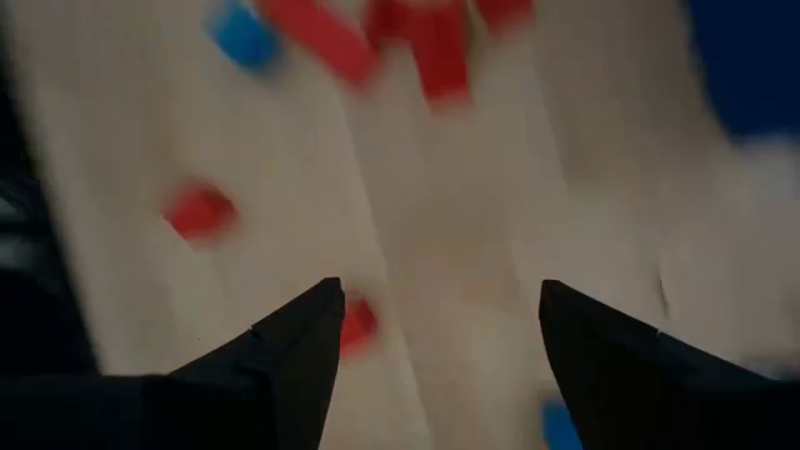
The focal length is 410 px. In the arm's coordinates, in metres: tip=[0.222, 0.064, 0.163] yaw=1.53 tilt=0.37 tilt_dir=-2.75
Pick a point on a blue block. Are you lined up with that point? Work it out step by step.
Blue block: at (245, 38)
Where the gripper would land: (457, 247)
Offset right in the picture ≈ -0.135 m
Offset up in the picture ≈ 0.136 m
Picture right, in the arm's axes = (cos(yaw), sin(yaw)) = (cos(1.53), sin(1.53)) = (0.041, 0.999)
Picture up, in the arm's axes = (-sin(yaw), cos(yaw)) = (-0.999, 0.041)
Move = offset right × picture right + offset up × picture up = -0.135 × (0.041, 0.999) + 0.136 × (-0.999, 0.041) = (-0.141, -0.129) m
New position = tip + move = (0.222, 0.064) + (-0.141, -0.129) = (0.081, -0.065) m
Distance to move = √((-0.141)² + (-0.129)²) = 0.191 m
Lined up (within 0.02 m)? 0.191 ≥ 0.02, so no
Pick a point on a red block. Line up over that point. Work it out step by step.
Red block: at (201, 213)
Where the gripper would land: (457, 247)
Offset right in the picture ≈ -0.168 m
Offset up in the picture ≈ 0.023 m
Picture right, in the arm's axes = (cos(yaw), sin(yaw)) = (cos(1.53), sin(1.53)) = (0.041, 0.999)
Picture up, in the arm's axes = (-sin(yaw), cos(yaw)) = (-0.999, 0.041)
Move = offset right × picture right + offset up × picture up = -0.168 × (0.041, 0.999) + 0.023 × (-0.999, 0.041) = (-0.030, -0.167) m
New position = tip + move = (0.222, 0.064) + (-0.030, -0.167) = (0.192, -0.103) m
Distance to move = √((-0.030)² + (-0.167)²) = 0.170 m
Lined up already (within 0.02 m)? 0.170 ≥ 0.02, so no
